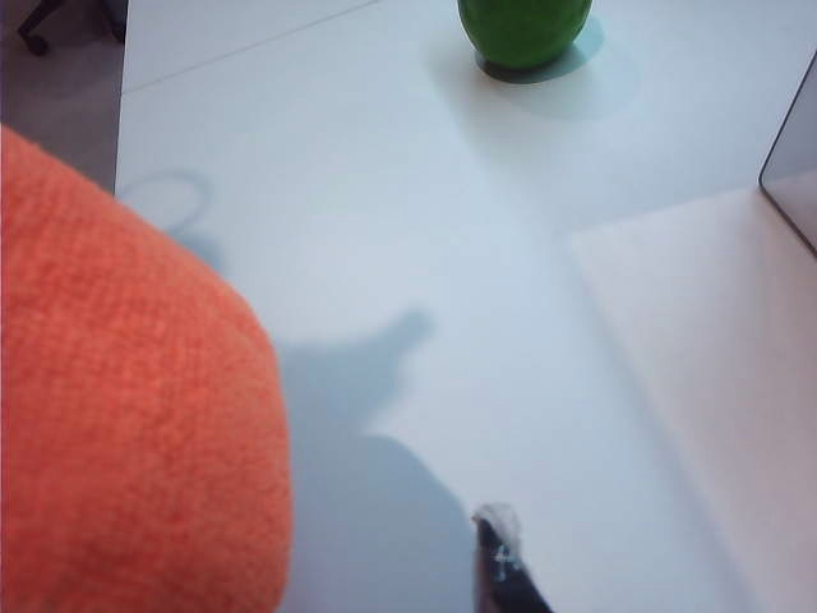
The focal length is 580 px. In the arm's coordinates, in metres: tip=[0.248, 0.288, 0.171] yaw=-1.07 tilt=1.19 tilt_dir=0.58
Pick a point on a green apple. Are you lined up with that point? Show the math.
Green apple: pixel (524, 28)
Spot straight below the gripper: below the picture
Gap right in the picture ≈ 0.049 m
Gap up in the picture ≈ 0.298 m
Picture right, in the arm's axes = (cos(yaw), sin(yaw)) = (cos(-1.07), sin(-1.07)) = (0.480, -0.877)
Picture up, in the arm's axes = (-sin(yaw), cos(yaw)) = (0.877, 0.480)
Move = gap right × picture right + gap up × picture up = 0.049 × (0.480, -0.877) + 0.298 × (0.877, 0.480) = (0.285, 0.100) m
Target = tip + move = (0.248, 0.288) + (0.285, 0.100) = (0.533, 0.388) m
Distance to move = √(0.285² + 0.100²) = 0.302 m
Lined up (within 0.02 m)? 0.302 ≥ 0.02, so no
